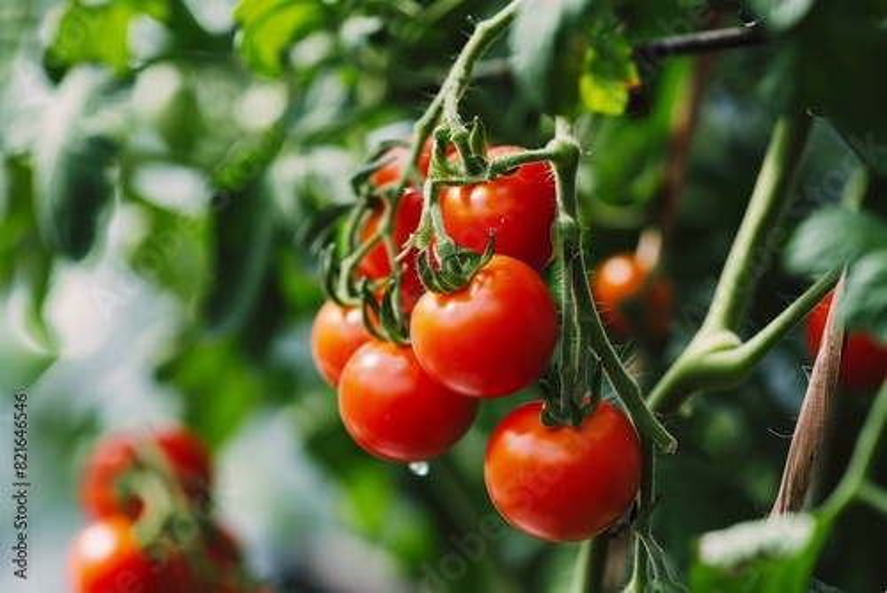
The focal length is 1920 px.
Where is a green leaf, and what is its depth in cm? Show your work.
Location: (73, 164)
Edges: (66, 254), (78, 68)
Size in pixels = √((78 - 66)² + (254 - 68)²) = 186 px
Real size ≈ 6.7 cm
Distance = focal length × real size / size in pixels = 1920 × 6.7 / 186 = 69.2 cm
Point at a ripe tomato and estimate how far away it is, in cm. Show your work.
Location: (563, 473)
Edges: (485, 478), (641, 466)
Size in pixels = √((641 - 485)² + (478 - 466)²) = 156 px
Real size ≈ 4.1 cm
Distance = focal length × real size / size in pixels = 1920 × 4.1 / 156 = 50.5 cm
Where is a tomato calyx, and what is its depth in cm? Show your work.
Location: (453, 265)
Edges: (421, 279), (494, 249)
Size in pixels = √((494 - 421)² + (279 - 249)²) = 79 px
Real size ≈ 2.1 cm
Distance = focal length × real size / size in pixels = 1920 × 2.1 / 79 = 51.0 cm
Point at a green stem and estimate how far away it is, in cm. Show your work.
Location: (584, 300)
Edges: (559, 119), (666, 450)
Size in pixels = √((666 - 559)² + (450 - 119)²) = 348 px
Real size ≈ 8.8 cm
Distance = focal length × real size / size in pixels = 1920 × 8.8 / 348 = 48.6 cm
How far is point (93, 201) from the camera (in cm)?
68.8
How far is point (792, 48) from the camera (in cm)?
56.0
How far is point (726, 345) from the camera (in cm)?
55.1
